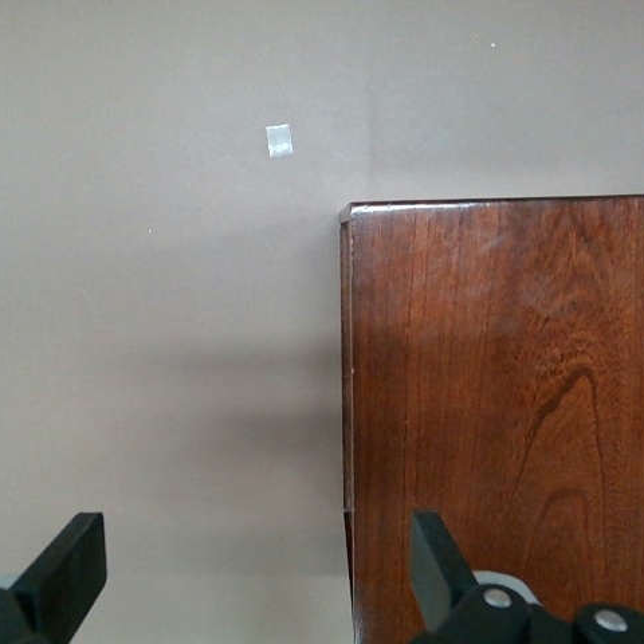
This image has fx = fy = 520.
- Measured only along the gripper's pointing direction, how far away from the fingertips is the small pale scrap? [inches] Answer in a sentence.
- That'd be 15.3 inches.
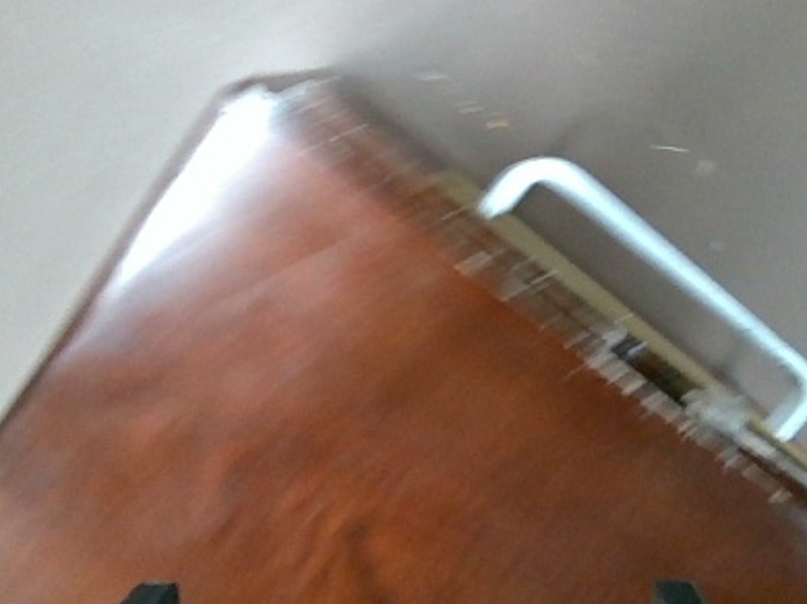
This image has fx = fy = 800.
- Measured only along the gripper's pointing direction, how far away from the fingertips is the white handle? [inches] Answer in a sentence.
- That'd be 13.6 inches.
